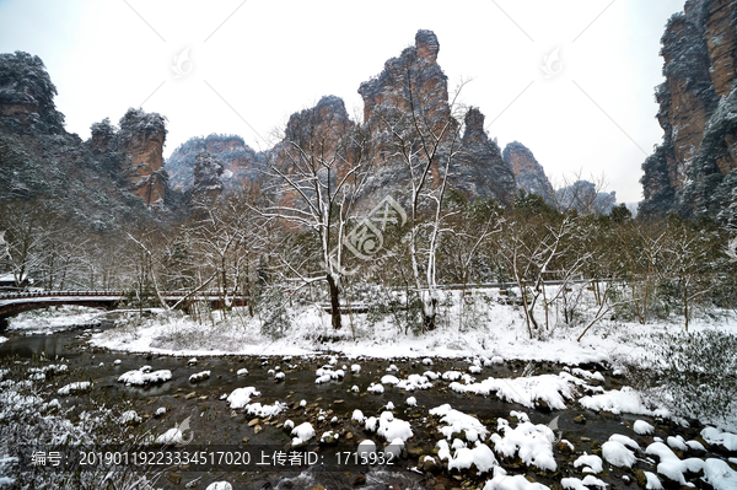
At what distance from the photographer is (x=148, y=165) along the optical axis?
69562 mm

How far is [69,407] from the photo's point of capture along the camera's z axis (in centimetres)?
636

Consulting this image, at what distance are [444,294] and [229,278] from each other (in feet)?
58.3

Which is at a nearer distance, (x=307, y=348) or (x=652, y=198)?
(x=307, y=348)

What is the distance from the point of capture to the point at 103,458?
322 cm

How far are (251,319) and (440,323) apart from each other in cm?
1111

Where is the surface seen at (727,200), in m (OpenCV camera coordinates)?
(37.34, -4.60, 27.56)

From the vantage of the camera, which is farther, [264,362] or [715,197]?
[715,197]

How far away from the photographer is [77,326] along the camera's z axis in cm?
2069

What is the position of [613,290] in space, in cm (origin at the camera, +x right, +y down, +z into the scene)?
(1322, 245, 1430)

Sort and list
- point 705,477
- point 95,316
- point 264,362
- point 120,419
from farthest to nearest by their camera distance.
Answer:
point 95,316 → point 264,362 → point 120,419 → point 705,477

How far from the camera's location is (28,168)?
1522 inches

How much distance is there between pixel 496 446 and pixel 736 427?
14.7 ft

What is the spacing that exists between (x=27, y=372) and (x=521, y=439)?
11.9 meters

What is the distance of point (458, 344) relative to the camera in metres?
10.9

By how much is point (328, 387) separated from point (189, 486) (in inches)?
164

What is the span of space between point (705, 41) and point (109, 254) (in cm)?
9947

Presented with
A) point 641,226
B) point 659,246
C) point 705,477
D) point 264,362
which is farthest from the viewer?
point 641,226

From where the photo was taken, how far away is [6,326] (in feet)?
66.3

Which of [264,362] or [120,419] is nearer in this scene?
[120,419]

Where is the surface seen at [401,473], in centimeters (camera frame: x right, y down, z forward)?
(53, 370, 429)

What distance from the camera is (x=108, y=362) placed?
11.0 m

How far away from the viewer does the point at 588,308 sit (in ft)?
46.5
